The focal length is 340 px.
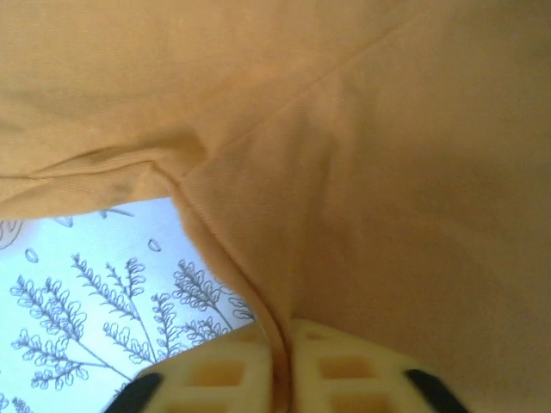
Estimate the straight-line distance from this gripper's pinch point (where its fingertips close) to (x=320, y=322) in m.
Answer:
0.011

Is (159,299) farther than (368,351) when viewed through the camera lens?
Yes

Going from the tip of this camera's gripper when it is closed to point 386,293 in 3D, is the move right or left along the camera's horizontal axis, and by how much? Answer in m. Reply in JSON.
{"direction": "right", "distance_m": 0.029}

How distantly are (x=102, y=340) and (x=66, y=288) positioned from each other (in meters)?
0.018

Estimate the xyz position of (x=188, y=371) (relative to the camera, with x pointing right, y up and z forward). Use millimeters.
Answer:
(-17, -32, 65)

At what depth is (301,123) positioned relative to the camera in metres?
0.089

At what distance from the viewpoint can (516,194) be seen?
8.8 cm

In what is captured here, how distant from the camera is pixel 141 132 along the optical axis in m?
0.090

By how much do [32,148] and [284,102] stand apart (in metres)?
0.069

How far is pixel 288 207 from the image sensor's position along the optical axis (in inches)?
3.55

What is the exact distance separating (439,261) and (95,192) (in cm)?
9.6

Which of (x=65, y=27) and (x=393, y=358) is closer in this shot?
(x=393, y=358)

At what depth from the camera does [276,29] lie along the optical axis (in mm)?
86

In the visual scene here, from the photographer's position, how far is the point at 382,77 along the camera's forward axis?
0.088 metres

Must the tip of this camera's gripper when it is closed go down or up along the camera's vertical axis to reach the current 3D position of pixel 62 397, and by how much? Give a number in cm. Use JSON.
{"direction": "down", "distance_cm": 2.2}

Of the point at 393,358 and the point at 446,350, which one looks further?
the point at 446,350

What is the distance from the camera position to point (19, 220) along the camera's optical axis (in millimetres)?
97

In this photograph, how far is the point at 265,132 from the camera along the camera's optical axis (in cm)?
8.9

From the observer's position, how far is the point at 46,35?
0.089 metres

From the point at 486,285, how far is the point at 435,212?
0.024 m

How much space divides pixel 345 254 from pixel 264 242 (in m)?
0.023

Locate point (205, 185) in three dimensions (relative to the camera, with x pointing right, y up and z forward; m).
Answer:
(-0.019, 0.005, 0.088)

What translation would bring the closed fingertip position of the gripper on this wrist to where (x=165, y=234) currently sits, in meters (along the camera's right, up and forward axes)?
(-0.033, 0.028, 0.001)

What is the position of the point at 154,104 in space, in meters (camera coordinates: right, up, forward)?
(-0.033, 0.027, 0.090)
